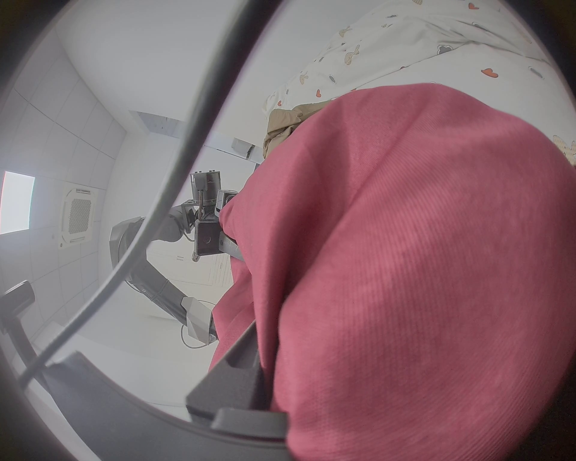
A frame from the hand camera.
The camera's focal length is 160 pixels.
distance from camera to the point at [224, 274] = 2.6 metres.
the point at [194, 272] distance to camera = 2.4 metres.
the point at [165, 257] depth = 2.2 metres.
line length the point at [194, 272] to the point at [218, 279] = 0.4 metres.
